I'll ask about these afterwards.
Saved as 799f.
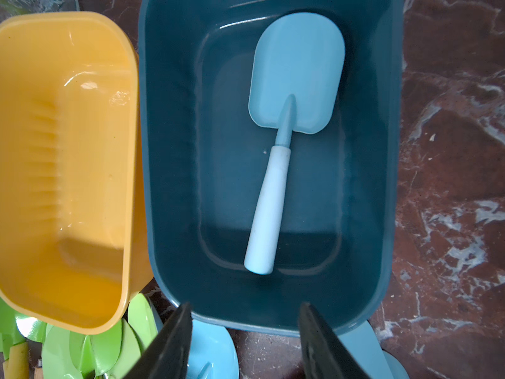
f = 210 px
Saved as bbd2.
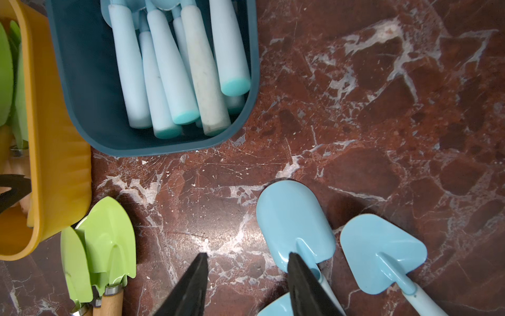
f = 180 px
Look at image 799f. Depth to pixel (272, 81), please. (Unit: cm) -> approx. 18.2 cm
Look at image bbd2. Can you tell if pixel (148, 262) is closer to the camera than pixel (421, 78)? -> no
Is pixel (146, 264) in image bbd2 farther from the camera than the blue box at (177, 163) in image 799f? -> yes
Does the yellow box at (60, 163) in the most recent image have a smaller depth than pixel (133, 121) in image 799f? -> no
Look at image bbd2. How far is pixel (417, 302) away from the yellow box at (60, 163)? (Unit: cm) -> approx. 39.5 cm
